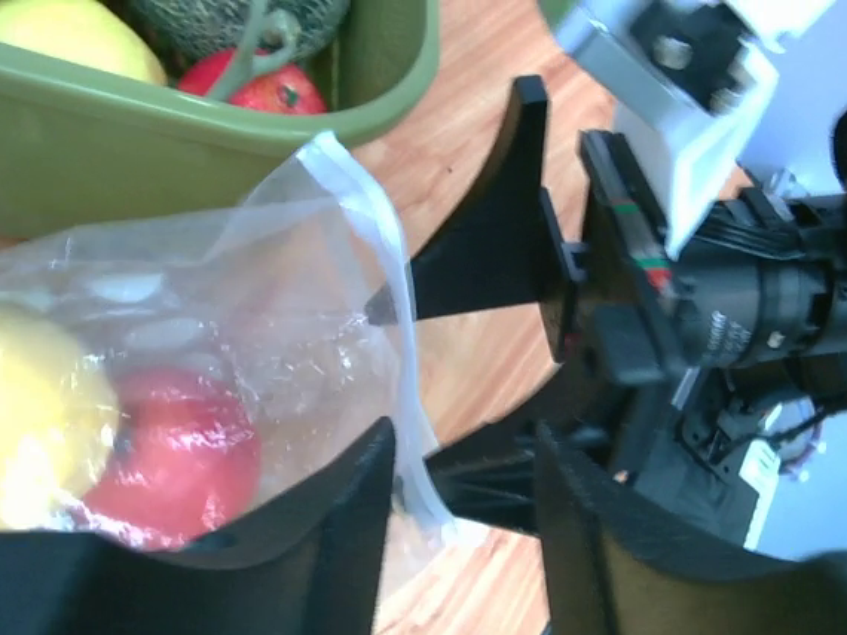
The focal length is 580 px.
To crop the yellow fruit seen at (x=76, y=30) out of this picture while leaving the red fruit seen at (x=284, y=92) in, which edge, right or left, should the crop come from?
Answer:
left
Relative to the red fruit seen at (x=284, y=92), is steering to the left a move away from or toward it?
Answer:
toward
